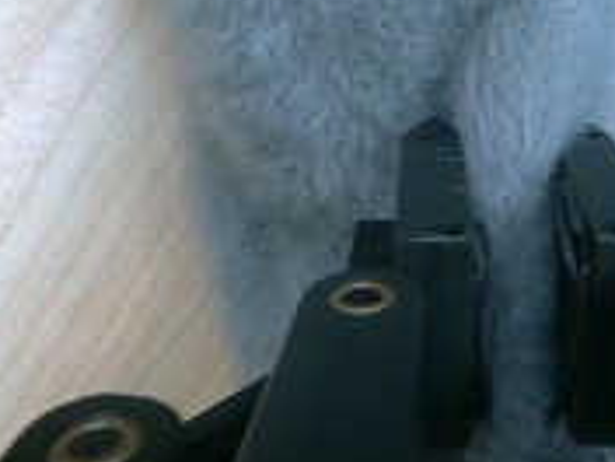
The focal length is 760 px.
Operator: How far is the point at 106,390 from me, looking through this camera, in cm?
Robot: 13.3 centimetres
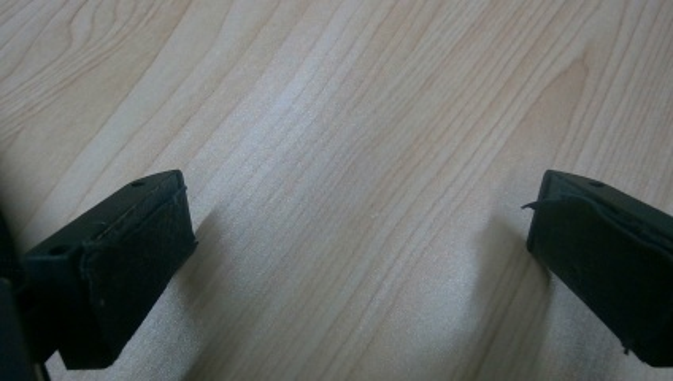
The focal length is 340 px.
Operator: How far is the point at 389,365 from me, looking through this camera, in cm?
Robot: 8.1 centimetres
